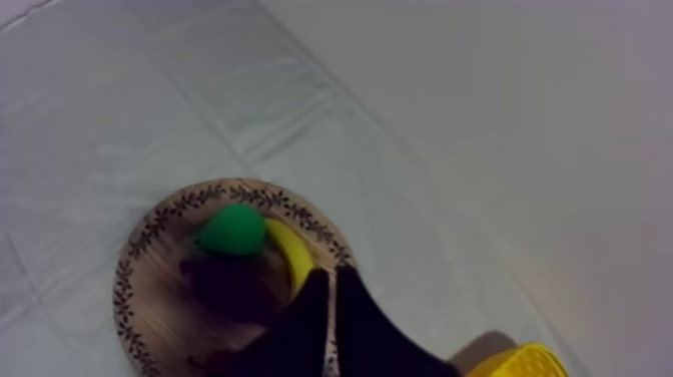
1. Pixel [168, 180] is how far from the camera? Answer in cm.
40.9
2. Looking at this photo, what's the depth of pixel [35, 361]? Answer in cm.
27.2
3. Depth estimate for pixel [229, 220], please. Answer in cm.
37.1
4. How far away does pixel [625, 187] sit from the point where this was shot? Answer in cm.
36.7
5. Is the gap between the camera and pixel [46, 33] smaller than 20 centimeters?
Nope.
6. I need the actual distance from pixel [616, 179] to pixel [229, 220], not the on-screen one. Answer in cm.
42.8
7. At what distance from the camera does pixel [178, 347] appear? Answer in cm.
34.9
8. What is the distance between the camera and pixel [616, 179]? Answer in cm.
37.2
